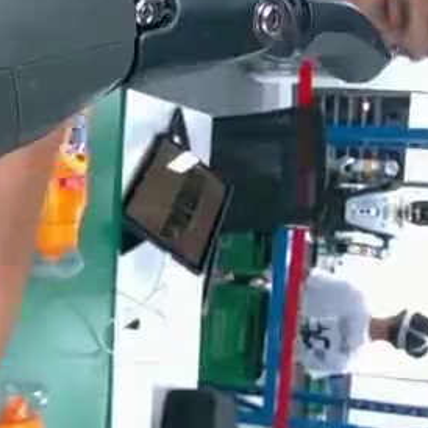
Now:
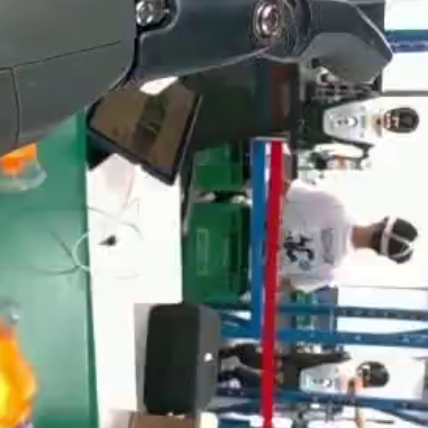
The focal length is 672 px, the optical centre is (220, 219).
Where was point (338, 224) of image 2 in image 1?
[356, 314]
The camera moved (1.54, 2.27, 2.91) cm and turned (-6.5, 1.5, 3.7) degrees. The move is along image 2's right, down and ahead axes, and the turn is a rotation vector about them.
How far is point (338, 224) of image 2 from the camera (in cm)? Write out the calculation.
Match in image 1: (356, 314)
Lens distortion: small
Corrected for the turn = (356, 314) rotated by (6.5, -1.5, -3.7) degrees = (340, 229)
Parallax in y = 229 − 224 = 5 px, too small to triangulate
Depth ≈ 282.8 cm
